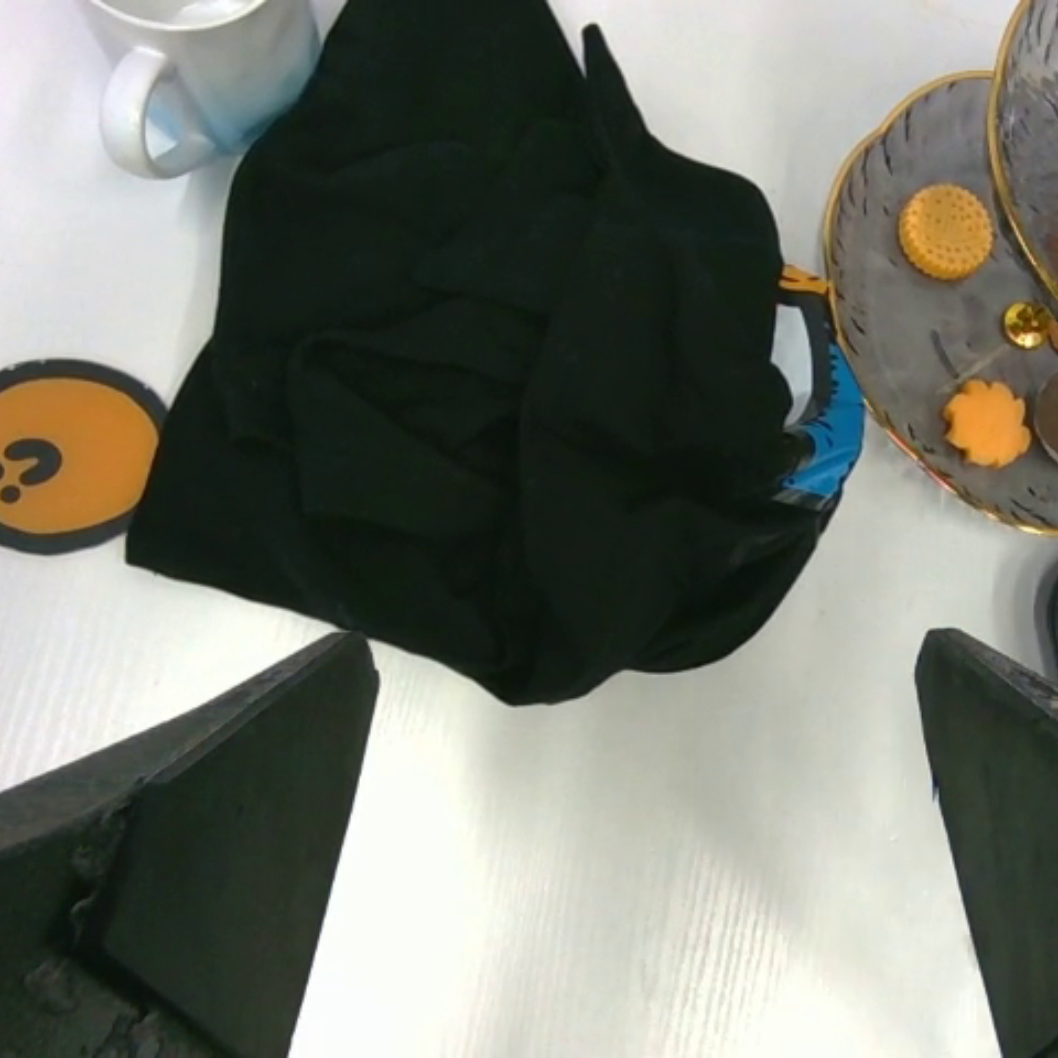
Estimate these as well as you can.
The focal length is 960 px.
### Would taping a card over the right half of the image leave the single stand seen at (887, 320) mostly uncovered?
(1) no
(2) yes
1

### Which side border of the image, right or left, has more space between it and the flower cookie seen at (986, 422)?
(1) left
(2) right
1

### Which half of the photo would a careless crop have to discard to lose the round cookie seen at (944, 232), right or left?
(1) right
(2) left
1

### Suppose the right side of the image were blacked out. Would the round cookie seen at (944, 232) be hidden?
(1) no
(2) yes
2

